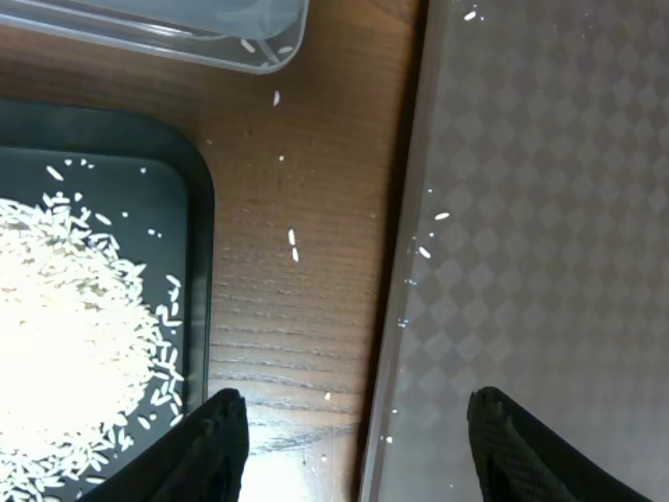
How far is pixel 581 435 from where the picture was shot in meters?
0.246

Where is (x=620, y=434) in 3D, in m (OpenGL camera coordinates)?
(0.166, -0.106, -0.253)

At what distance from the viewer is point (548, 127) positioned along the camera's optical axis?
8.78 inches

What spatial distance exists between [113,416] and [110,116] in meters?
0.117

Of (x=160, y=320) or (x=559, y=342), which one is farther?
(x=559, y=342)

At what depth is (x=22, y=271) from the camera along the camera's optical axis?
0.560ft

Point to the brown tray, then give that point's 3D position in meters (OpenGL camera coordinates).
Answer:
[574, 209], at (0.126, 0.022, -0.231)

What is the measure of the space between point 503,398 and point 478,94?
16.8cm

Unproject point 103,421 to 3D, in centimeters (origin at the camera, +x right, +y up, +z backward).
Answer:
(-9.1, -6.8, -18.2)

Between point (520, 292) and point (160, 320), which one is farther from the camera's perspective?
point (520, 292)

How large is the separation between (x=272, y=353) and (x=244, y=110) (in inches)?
4.12

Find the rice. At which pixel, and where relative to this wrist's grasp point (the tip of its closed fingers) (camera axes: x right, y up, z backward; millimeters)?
(18, 350), offset (-121, -3, -77)

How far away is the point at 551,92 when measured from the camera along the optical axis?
0.222 meters

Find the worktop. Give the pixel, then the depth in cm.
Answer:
[311, 183], 19.9 cm

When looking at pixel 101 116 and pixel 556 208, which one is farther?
pixel 556 208

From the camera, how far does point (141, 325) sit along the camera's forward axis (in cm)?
18.3

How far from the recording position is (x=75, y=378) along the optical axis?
17.8 cm

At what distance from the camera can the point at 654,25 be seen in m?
0.234

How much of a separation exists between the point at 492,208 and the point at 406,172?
0.160 feet

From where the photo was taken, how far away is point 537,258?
0.748 feet
